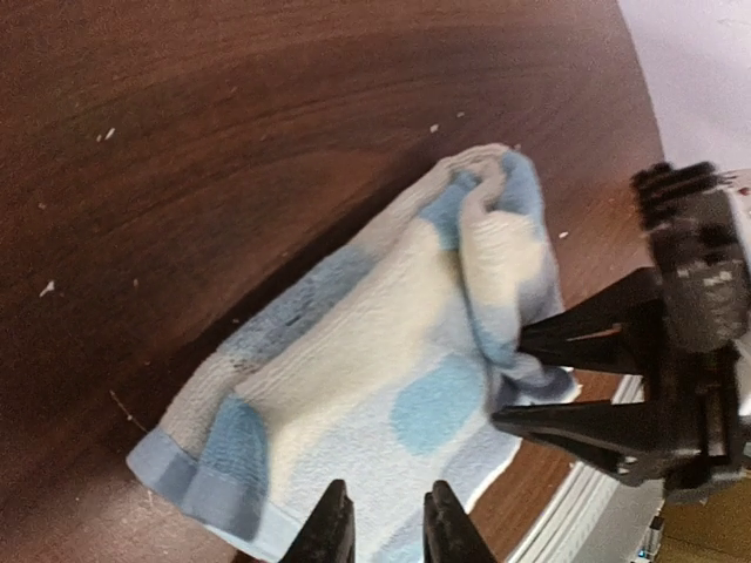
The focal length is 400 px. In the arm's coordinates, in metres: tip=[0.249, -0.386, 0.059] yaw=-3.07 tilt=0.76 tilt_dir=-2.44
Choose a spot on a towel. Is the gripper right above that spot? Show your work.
Towel: at (366, 380)
Going straight down, the gripper lands at: (320, 451)
Error right in the picture ≈ 0.017 m
Error up in the picture ≈ 0.023 m
Picture right, in the arm's axes = (cos(yaw), sin(yaw)) = (cos(-3.07), sin(-3.07)) = (-0.997, -0.072)
Picture up, in the arm's axes = (-sin(yaw), cos(yaw)) = (0.072, -0.997)
Move = error right × picture right + error up × picture up = 0.017 × (-0.997, -0.072) + 0.023 × (0.072, -0.997) = (-0.015, -0.024) m
Goal = tip + move = (0.249, -0.386) + (-0.015, -0.024) = (0.234, -0.410) m
Distance to move = √((-0.015)² + (-0.024)²) = 0.028 m
Lined up (within 0.02 m)? 0.028 ≥ 0.02, so no
